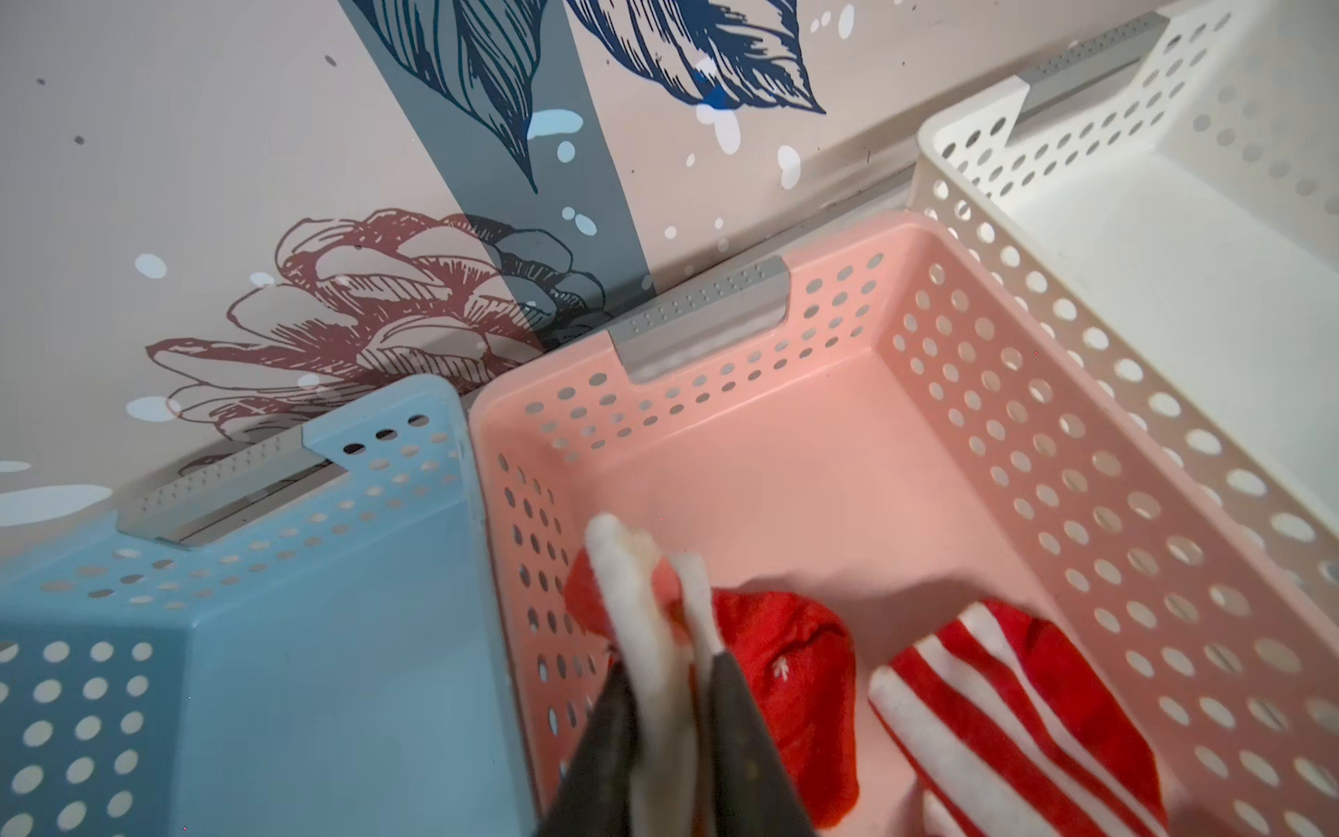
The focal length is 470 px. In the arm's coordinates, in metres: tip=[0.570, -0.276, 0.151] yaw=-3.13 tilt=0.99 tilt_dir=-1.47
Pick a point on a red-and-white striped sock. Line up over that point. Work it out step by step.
Red-and-white striped sock: pixel (1001, 710)
Spot straight below the gripper: (666, 674)
Gap right in the picture ~ 0.102 m
Gap up in the picture ~ -0.007 m
Picture right, in the arm's axes = (cos(yaw), sin(yaw)) = (cos(-3.13), sin(-3.13)) = (-1.000, -0.012)
Picture up, in the arm's axes = (-sin(yaw), cos(yaw)) = (0.012, -1.000)
Move = gap right * picture right + gap up * picture up = 0.102 * (-1.000, -0.012) + (-0.007) * (0.012, -1.000) = (-0.102, 0.006) m
Target = tip + move = (0.570, -0.276) + (-0.102, 0.006) = (0.468, -0.270) m
Distance to move = sqrt((-0.102)**2 + 0.006**2) = 0.102 m
Lined up already (within 0.02 m)? 0.102 >= 0.02, so no
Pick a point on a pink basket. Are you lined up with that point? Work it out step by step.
Pink basket: pixel (725, 450)
Spot straight below the gripper: (666, 674)
Gap right in the picture ~ 0.015 m
Gap up in the picture ~ 0.103 m
Picture right, in the arm's axes = (cos(yaw), sin(yaw)) = (cos(-3.13), sin(-3.13)) = (-1.000, -0.012)
Picture up, in the arm's axes = (-sin(yaw), cos(yaw)) = (0.012, -1.000)
Move = gap right * picture right + gap up * picture up = 0.015 * (-1.000, -0.012) + 0.103 * (0.012, -1.000) = (-0.014, -0.103) m
Target = tip + move = (0.570, -0.276) + (-0.014, -0.103) = (0.556, -0.379) m
Distance to move = sqrt((-0.014)**2 + (-0.103)**2) = 0.104 m
Lined up (within 0.02 m)? 0.104 >= 0.02, so no
